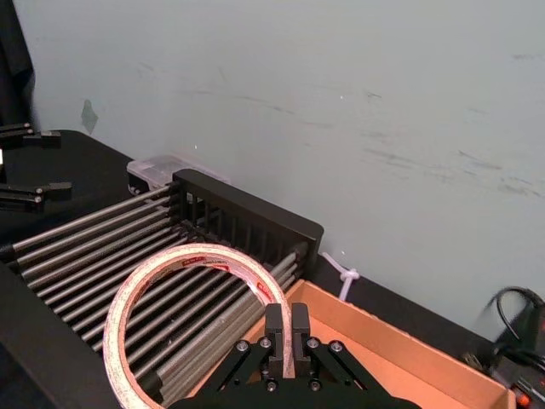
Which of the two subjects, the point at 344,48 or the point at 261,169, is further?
the point at 261,169

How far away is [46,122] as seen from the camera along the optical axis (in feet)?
2.879

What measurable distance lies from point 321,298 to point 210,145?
31.3 centimetres

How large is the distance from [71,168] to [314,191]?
45.8 cm

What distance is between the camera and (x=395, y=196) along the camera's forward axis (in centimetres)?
38.6

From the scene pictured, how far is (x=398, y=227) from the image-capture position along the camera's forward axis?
39.7 centimetres

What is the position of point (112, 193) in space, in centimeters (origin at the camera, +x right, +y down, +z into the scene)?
(-26.5, -2.5, 54.7)

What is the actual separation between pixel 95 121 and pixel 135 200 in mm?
452

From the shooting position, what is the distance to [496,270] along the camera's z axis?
34.8 cm

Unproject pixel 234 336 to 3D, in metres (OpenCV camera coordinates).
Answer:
(-0.033, 0.105, 0.274)

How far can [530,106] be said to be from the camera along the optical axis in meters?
0.289

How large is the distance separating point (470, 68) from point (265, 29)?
0.240 metres

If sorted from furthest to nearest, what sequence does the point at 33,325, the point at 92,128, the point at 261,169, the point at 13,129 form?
the point at 92,128, the point at 261,169, the point at 13,129, the point at 33,325

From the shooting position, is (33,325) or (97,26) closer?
(33,325)

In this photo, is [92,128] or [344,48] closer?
[344,48]

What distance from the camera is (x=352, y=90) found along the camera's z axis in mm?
375

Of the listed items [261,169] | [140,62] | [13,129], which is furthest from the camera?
[140,62]

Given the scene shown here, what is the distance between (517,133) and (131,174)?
50.0 cm

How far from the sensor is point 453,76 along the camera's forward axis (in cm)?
31.4

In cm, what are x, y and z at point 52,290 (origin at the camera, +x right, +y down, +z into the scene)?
(-22.4, 8.2, 33.6)

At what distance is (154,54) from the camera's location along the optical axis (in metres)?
0.548

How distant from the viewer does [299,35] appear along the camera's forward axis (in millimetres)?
390

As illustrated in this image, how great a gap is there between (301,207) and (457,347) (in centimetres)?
24.8
